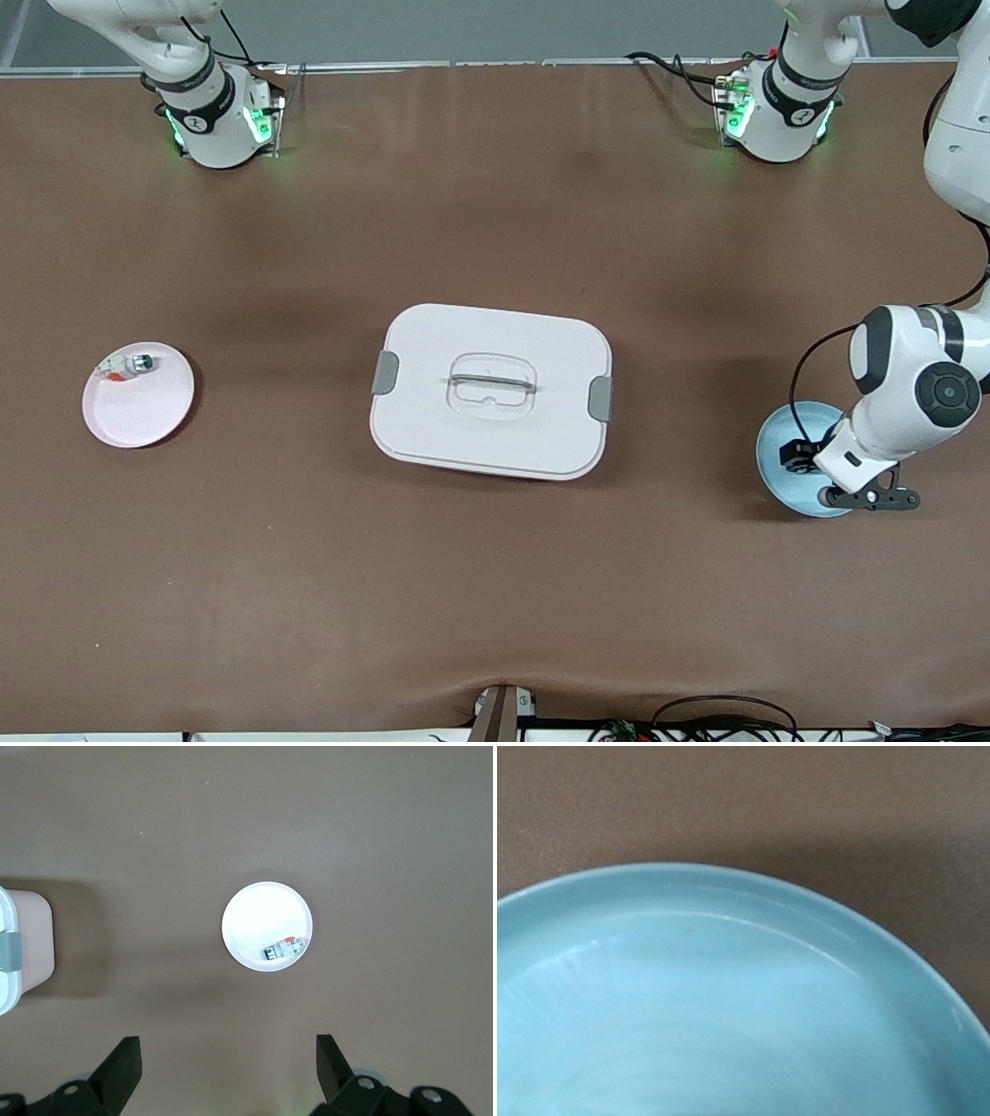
**Estimate the distance from the camera to the glossy blue plate at (661, 979). [metres] Just the number.**
0.139

**Estimate the distance from the camera to pixel (950, 1054). [metres] Just the number.**
0.141

**Estimate the distance from the camera to pixel (696, 778). [metres] Just the number.**
0.147

**Estimate the distance from the camera to pixel (816, 809). [metres] Just the number.**
0.149

**Estimate the distance from the camera to pixel (547, 1033). [metres] Just the number.**
0.139

**Estimate the distance from the camera to pixel (900, 791). [metres] Just the number.**
0.151

**At what distance from the camera does pixel (547, 1031) appear in metres? Just the number.**
0.139

**Any idea how far pixel (547, 1033) is from the glossy blue plate at (661, 979) in metres? Just the number.**
0.033

